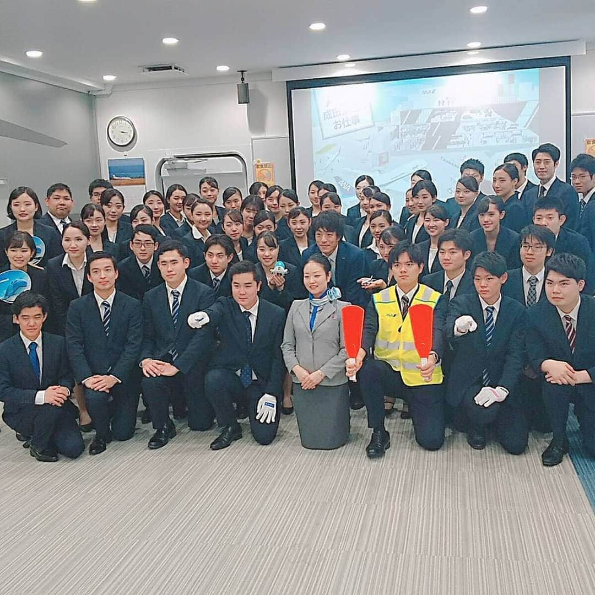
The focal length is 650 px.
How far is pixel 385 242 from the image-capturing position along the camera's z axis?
394 centimetres

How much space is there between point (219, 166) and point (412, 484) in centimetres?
628

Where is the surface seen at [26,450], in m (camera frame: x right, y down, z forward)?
(-1.48, 0.83, 3.54)

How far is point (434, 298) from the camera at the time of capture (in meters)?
3.37

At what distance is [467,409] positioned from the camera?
3.26 metres

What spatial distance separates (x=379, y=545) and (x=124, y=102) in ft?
24.3

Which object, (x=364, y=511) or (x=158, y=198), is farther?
(x=158, y=198)

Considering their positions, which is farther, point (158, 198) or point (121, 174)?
point (121, 174)

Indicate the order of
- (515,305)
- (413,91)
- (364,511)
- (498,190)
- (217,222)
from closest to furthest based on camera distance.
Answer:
(364,511), (515,305), (498,190), (217,222), (413,91)

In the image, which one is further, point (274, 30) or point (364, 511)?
point (274, 30)

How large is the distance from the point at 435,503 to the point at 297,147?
602cm

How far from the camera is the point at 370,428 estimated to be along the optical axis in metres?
3.59

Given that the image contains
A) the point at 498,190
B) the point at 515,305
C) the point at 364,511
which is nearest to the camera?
the point at 364,511

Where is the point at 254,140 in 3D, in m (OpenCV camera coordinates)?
(-0.54, -1.99, 8.21)

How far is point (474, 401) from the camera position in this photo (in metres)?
3.21

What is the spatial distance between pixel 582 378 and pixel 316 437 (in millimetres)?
1313

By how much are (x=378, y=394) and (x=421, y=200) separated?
5.71 feet

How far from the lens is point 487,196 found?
4.07 meters

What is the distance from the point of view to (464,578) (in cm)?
215

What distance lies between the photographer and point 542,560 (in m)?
2.23

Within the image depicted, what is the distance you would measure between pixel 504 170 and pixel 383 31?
241 centimetres

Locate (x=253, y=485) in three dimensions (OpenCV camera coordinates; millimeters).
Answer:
(-200, 857, 2967)

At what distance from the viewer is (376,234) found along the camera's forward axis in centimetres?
437
